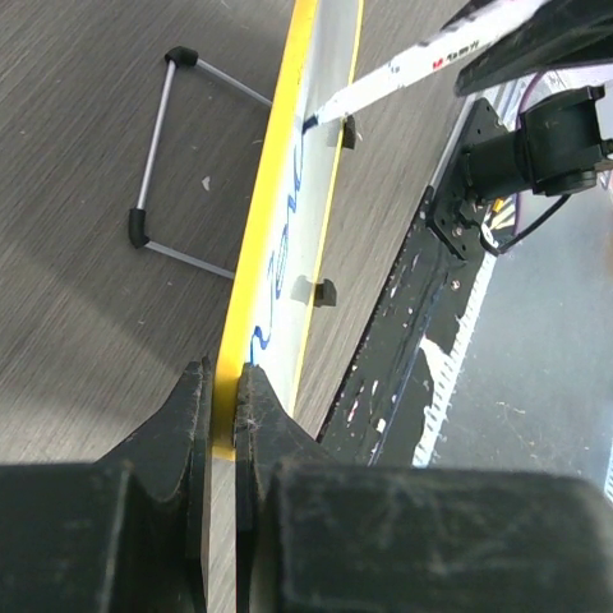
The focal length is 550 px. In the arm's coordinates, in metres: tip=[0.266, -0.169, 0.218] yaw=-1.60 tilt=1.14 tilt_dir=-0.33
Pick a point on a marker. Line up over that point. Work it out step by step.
Marker: at (487, 35)
Where the gripper would land: (28, 392)
Offset right in the picture: about 0.067 m
Offset up in the picture: about 0.103 m
Picture right, in the arm's axes = (cos(yaw), sin(yaw)) = (cos(-1.60), sin(-1.60)) = (-0.029, -1.000)
Picture up, in the arm's axes = (-sin(yaw), cos(yaw)) = (1.000, -0.029)
Move = offset right * picture right + offset up * picture up = 0.067 * (-0.029, -1.000) + 0.103 * (1.000, -0.029) = (0.101, -0.070) m
New position = tip + move = (0.266, -0.169) + (0.101, -0.070) = (0.367, -0.239) m
Length of the move = sqrt(0.101^2 + (-0.070)^2) = 0.123 m
Already lined up (within 0.02 m)? 0.123 >= 0.02, so no
